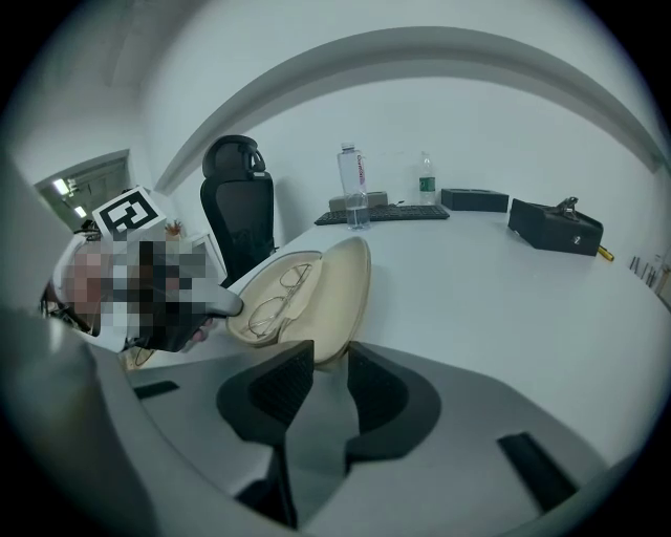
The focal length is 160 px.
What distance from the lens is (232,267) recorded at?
0.53 metres

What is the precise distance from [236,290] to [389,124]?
79.5cm

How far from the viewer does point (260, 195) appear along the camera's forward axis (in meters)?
0.66

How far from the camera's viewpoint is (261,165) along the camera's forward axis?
1.819 ft

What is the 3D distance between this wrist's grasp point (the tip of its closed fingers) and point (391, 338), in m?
0.07

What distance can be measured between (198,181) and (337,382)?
169.4 cm

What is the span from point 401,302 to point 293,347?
0.439ft

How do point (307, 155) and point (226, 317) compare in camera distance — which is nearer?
point (226, 317)

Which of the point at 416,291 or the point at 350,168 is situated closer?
the point at 416,291

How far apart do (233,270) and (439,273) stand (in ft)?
2.08

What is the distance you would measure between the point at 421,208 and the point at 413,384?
0.55m

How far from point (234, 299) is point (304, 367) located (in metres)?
0.12

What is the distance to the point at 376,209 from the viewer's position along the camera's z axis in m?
0.55

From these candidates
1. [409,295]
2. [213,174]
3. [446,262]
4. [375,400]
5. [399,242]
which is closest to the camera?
[375,400]

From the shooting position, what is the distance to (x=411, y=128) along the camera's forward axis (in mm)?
491

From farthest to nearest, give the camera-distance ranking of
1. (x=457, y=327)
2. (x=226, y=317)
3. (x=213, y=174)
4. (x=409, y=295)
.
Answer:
(x=213, y=174) > (x=409, y=295) > (x=226, y=317) > (x=457, y=327)

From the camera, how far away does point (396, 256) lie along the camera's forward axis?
0.27 metres

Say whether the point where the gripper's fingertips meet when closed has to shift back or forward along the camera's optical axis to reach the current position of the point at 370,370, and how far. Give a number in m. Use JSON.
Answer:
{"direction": "back", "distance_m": 0.030}

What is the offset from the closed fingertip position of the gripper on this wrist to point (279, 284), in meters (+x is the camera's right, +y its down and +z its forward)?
(-0.064, -0.027, 0.090)

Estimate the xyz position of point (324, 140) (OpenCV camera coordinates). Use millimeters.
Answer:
(-46, -586, 630)

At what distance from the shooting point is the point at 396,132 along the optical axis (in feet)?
1.71

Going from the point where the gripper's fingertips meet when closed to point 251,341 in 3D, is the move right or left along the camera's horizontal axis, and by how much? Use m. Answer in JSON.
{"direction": "left", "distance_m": 0.072}

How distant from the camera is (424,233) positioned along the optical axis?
1.116 ft

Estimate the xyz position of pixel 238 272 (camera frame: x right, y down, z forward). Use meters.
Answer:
(-0.373, 0.030, 0.561)

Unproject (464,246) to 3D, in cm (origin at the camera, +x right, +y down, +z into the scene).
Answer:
(25.4, -3.4, 25.5)

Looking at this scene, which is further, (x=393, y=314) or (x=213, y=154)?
(x=213, y=154)

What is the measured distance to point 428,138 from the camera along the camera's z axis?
489mm
